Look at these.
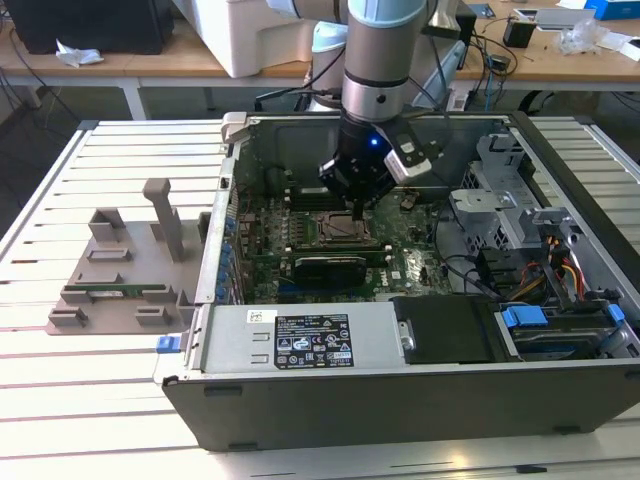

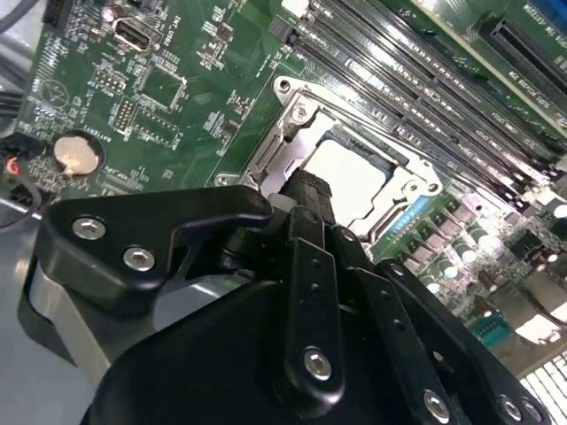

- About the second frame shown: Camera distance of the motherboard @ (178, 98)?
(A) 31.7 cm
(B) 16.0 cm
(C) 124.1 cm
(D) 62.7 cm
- B
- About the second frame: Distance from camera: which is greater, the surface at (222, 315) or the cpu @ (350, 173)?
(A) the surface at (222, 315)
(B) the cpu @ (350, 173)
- B
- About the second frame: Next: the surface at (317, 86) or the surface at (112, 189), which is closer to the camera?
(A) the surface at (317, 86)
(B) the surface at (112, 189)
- A
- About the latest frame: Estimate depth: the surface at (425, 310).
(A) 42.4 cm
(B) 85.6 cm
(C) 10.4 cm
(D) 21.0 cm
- C
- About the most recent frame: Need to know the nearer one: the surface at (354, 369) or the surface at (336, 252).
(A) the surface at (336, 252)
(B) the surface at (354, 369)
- B
